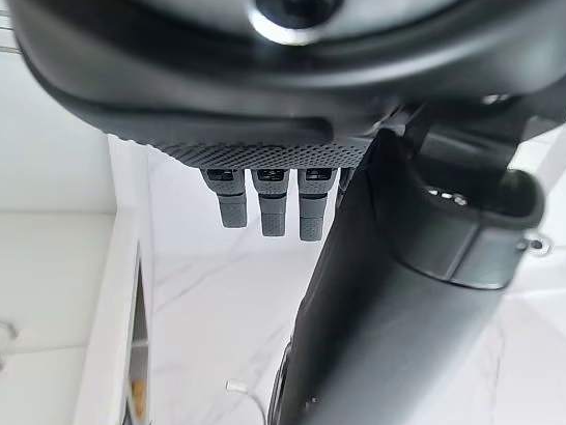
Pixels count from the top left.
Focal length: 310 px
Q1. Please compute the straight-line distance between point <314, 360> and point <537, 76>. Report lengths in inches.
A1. 3.1 in.

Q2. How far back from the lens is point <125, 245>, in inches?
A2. 24.2 in.

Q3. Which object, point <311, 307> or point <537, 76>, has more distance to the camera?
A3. Point <311, 307>.

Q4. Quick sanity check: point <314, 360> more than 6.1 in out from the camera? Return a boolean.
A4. False

